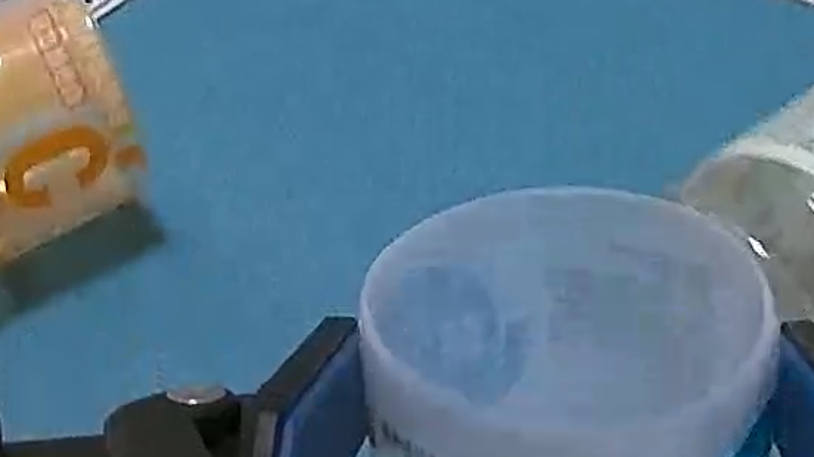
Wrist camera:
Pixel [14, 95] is 5.0 cm above the table.
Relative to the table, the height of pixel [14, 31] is 5.7 cm.
